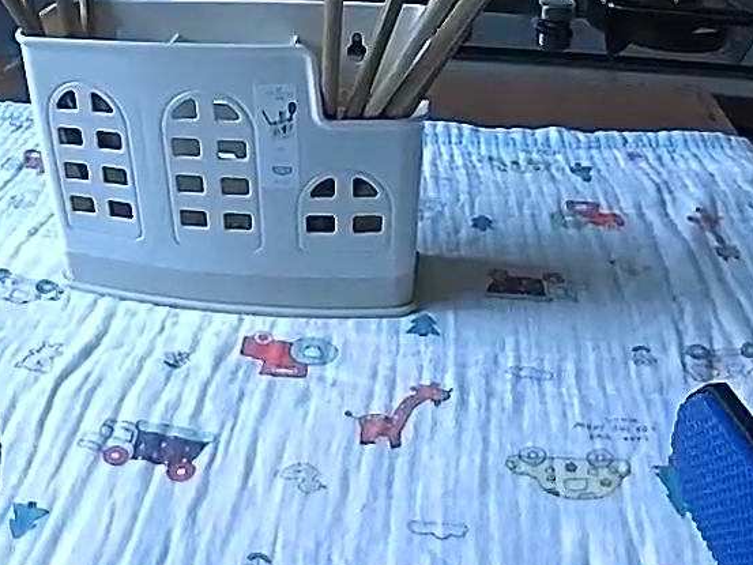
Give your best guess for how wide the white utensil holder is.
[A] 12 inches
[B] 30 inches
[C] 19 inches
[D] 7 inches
D
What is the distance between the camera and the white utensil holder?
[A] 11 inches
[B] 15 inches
B
